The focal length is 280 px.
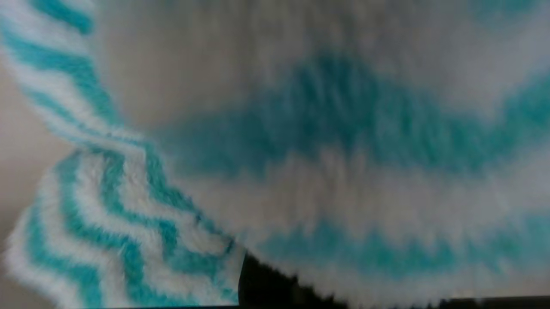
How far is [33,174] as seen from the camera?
13.3 centimetres

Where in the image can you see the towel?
(344, 128)

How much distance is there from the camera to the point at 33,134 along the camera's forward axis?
12.6cm

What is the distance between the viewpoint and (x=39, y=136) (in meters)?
0.13
